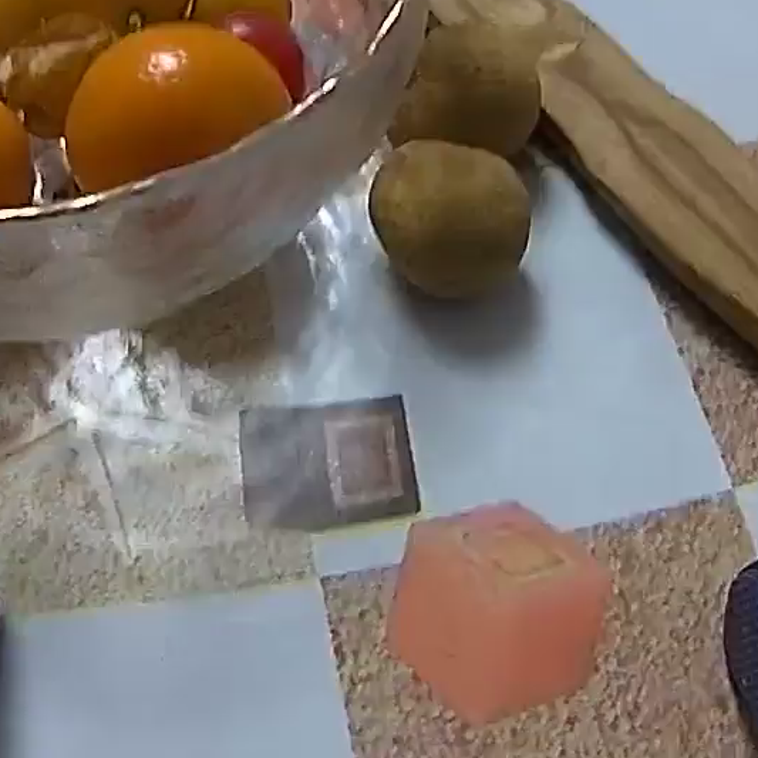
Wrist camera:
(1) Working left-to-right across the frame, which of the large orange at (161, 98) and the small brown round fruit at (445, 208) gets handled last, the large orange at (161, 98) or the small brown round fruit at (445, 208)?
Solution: the small brown round fruit
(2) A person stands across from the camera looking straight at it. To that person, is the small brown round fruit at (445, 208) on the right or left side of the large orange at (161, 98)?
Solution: left
